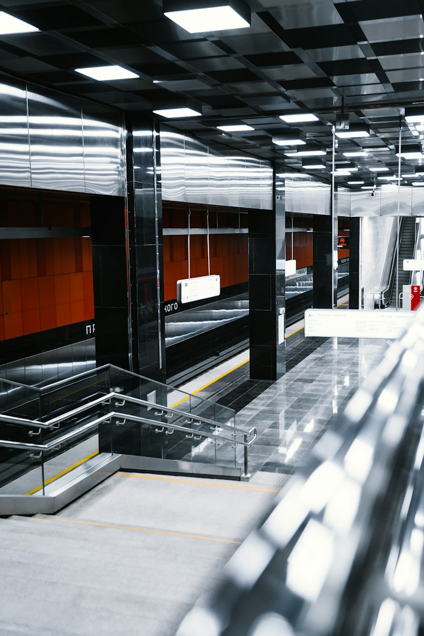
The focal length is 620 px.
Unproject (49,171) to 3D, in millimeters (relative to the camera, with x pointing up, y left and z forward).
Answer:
(1469, 1630, 6208)

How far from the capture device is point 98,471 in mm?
6500

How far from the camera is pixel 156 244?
7.95 metres

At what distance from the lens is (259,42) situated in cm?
502

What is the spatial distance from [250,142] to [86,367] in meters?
6.49

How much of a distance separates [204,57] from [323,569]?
219 inches

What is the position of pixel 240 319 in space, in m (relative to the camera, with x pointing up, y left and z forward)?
(-0.05, -0.90, 19.27)

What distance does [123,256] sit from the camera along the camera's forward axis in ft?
24.5

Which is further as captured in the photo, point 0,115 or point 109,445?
point 109,445

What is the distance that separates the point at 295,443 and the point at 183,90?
531cm

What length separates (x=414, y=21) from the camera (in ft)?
14.9

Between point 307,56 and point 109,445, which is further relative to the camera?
point 109,445

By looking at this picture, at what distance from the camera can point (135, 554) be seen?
423 cm

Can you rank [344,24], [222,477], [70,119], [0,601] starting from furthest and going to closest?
[222,477] → [70,119] → [344,24] → [0,601]

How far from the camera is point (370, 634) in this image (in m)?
0.46

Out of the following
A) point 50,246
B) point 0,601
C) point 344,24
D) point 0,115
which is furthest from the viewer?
point 50,246

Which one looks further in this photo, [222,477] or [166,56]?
[222,477]

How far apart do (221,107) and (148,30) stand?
285cm

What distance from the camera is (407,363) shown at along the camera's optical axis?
1056 millimetres

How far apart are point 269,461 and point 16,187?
4958mm

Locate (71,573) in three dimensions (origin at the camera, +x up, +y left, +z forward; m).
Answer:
(-1.44, 0.79, 3.59)

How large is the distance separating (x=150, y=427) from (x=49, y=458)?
5.88 feet

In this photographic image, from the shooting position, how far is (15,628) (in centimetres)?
280
